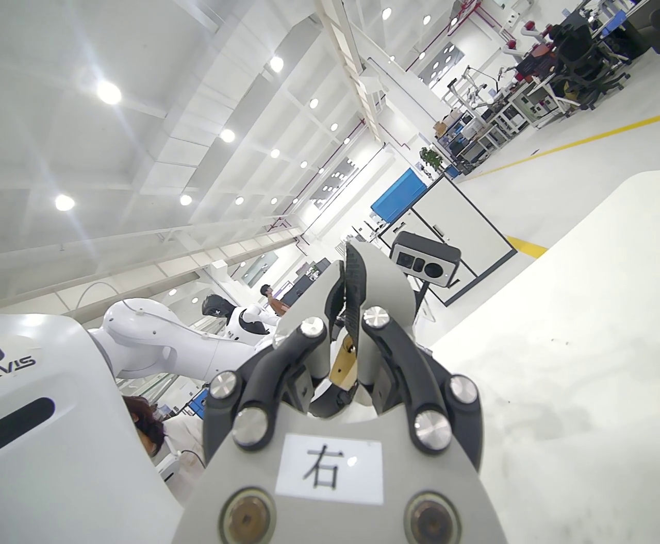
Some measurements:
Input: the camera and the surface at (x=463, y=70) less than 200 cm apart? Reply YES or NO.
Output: NO
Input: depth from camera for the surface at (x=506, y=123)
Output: About 497.1 cm
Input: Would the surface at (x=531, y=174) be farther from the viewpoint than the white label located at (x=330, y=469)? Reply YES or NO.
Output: YES
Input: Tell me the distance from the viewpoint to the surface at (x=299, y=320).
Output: About 9.3 cm
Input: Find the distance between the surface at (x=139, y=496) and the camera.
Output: About 24.6 cm
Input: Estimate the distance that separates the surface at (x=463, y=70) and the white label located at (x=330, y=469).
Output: About 815.1 cm
